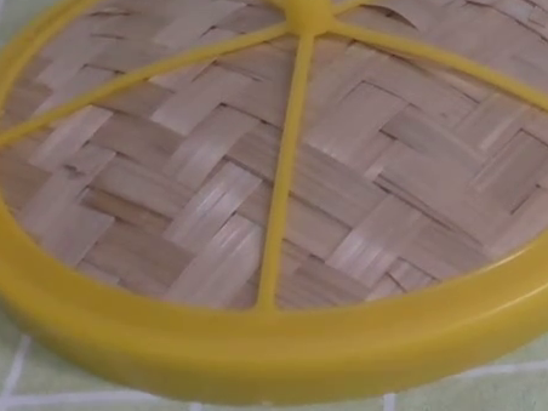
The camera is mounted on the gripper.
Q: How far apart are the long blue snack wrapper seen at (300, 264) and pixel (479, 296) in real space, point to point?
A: I don't see any long blue snack wrapper in this image.
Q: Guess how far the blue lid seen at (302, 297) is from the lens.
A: I don't see a blue lid.
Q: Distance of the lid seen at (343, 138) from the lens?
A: 305 millimetres
